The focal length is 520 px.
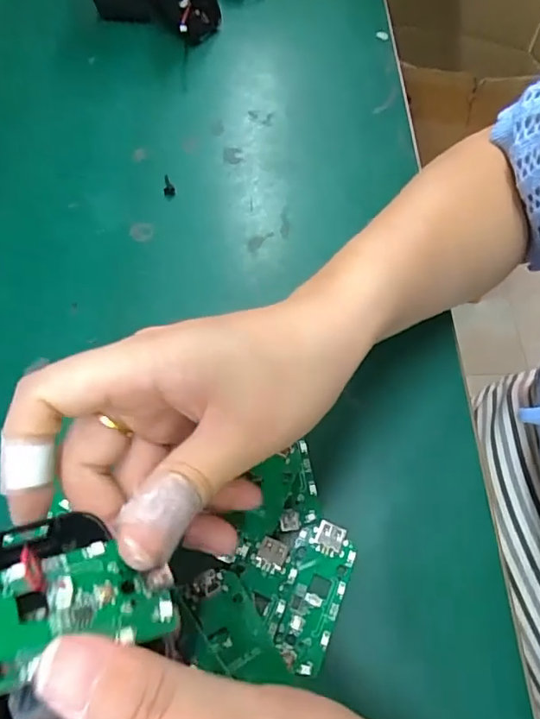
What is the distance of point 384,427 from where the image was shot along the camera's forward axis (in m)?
0.276

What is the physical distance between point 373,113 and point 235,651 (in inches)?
14.74

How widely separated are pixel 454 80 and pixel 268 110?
0.445m

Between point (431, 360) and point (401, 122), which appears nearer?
point (431, 360)

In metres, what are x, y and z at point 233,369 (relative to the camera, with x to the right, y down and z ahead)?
(-0.012, 0.003, 0.172)

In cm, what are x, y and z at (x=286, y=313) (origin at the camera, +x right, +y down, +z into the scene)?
(0.6, -1.7, 19.3)

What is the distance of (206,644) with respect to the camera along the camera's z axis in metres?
0.220

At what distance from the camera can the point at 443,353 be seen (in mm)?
284

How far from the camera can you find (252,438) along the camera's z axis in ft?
0.569

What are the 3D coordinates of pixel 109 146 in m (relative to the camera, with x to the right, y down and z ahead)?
(-0.111, -0.149, 0.372)

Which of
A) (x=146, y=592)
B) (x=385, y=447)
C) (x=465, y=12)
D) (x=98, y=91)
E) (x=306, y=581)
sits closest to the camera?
(x=146, y=592)

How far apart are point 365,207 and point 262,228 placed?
0.236ft

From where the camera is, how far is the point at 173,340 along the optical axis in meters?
0.174

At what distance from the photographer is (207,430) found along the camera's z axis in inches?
6.87

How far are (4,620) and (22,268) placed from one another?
237mm

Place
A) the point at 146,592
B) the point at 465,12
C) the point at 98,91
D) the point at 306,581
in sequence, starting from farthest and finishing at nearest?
the point at 465,12 > the point at 98,91 > the point at 306,581 > the point at 146,592

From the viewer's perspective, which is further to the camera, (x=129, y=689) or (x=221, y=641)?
(x=221, y=641)

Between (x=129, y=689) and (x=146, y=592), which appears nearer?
(x=129, y=689)

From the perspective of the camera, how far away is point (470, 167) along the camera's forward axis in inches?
11.01

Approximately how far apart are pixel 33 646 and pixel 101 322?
7.72 inches

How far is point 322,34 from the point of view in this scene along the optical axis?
446 millimetres

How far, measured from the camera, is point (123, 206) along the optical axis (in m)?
0.354

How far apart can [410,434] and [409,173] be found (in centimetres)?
19.5
